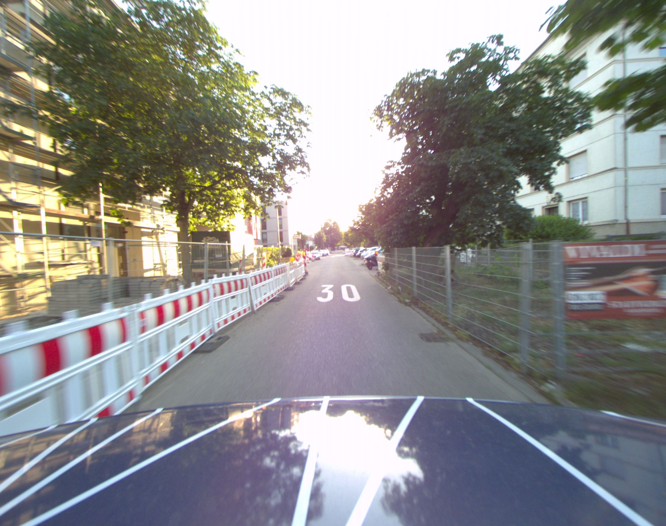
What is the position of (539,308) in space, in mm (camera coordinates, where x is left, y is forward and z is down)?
(-2178, 3012, 481)

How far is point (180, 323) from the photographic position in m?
4.07

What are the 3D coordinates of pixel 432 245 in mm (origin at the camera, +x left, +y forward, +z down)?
(-3714, 10567, -678)

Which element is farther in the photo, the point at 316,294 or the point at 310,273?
the point at 310,273

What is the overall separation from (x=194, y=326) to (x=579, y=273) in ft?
17.0

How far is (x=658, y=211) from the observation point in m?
16.2

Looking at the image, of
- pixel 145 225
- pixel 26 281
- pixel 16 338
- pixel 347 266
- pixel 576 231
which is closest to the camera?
pixel 16 338

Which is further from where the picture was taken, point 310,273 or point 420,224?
point 310,273

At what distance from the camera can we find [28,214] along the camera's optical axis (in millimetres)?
8588

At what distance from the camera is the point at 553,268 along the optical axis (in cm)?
307

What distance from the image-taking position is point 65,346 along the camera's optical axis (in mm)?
2197

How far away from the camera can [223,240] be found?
42.5ft

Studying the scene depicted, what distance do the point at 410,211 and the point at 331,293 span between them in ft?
14.0

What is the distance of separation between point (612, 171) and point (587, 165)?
1.94 m

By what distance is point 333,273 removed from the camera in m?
19.5

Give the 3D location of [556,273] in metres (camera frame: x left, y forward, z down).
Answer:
(-2.39, 3.05, 0.11)

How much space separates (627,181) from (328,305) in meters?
19.2

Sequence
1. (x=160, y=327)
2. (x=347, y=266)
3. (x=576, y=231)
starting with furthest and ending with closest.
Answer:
(x=347, y=266), (x=576, y=231), (x=160, y=327)

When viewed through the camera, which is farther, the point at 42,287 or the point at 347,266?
the point at 347,266

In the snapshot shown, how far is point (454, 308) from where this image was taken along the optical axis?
6.83 meters

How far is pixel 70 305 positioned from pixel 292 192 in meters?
9.54

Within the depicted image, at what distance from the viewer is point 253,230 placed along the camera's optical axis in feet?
130

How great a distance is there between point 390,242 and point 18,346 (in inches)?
393
